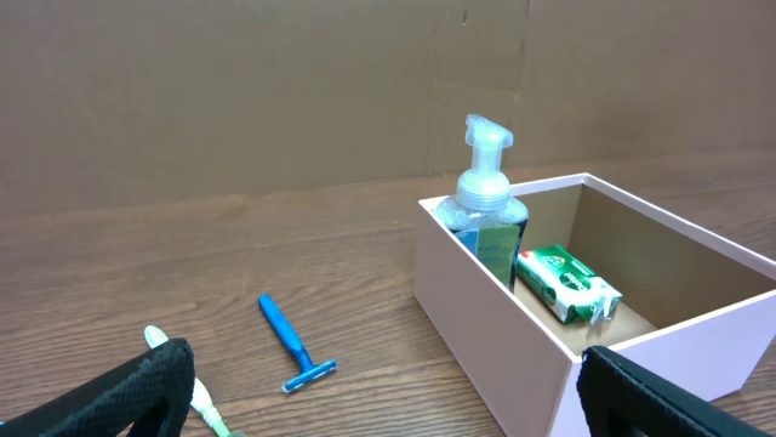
After mirroring the image horizontally, which of the two has the smaller x coordinate, the green packet at <565, 281> or the blue razor at <291, 344>?
The green packet.
Listing the green packet at <565, 281> and the blue razor at <291, 344> by position from left to right, someone accidentally reversed the order. Which ended up first, the blue razor at <291, 344> or the green packet at <565, 281>?
The green packet.
